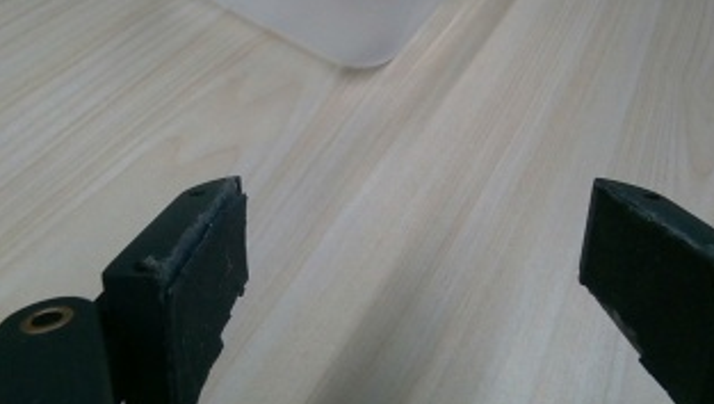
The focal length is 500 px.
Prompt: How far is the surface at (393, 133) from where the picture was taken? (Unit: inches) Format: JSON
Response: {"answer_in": 7.9}

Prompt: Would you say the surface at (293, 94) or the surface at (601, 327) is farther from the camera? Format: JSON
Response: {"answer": "surface at (293, 94)"}

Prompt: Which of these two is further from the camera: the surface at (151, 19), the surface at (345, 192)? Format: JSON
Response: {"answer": "surface at (151, 19)"}

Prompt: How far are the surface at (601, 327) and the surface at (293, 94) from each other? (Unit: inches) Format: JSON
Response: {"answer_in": 5.7}

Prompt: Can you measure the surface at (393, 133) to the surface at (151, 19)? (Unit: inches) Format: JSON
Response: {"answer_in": 4.8}

